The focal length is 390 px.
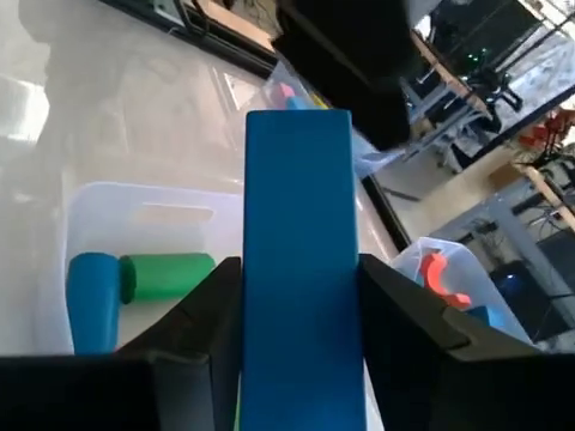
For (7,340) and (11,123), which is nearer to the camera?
(7,340)

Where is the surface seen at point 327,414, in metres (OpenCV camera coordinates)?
(0.009, 0.047, 0.092)

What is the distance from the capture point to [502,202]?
2901 mm

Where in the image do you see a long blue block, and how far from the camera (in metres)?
[301,205], 0.102 metres

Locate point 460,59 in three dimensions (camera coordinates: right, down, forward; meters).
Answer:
(1.401, -1.275, 3.291)

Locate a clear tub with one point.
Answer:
(113, 205)

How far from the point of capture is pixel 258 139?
10.5 centimetres

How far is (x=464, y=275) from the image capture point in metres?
0.480

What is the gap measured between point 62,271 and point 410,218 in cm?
302.1

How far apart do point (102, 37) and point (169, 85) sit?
80mm

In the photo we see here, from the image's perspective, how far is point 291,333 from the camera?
9.5cm

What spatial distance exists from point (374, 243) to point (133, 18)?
0.403 meters

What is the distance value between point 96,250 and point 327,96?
0.159 m

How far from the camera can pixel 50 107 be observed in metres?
0.287

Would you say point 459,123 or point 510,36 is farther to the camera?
point 459,123

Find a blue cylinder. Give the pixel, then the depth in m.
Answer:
(94,304), 0.190 m

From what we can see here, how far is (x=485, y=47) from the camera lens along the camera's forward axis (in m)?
3.175

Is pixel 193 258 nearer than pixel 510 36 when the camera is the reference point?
Yes

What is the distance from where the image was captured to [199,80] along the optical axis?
18.18 inches

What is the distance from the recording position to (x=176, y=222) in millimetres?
229
